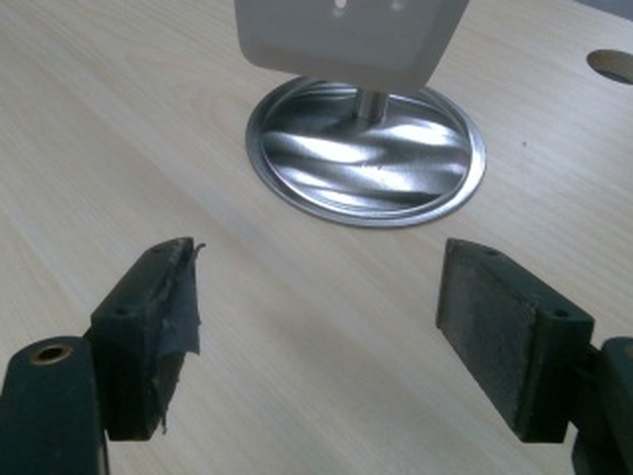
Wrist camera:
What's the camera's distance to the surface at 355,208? 23.6 centimetres
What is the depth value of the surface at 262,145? 25.6 centimetres
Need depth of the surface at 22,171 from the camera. 23.8 centimetres
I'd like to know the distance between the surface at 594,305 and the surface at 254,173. 18.7 centimetres
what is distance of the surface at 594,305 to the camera 21.8 centimetres
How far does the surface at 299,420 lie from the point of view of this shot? 17.4 centimetres
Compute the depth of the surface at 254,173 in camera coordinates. 25.1 centimetres
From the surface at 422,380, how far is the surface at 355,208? 9.4 centimetres
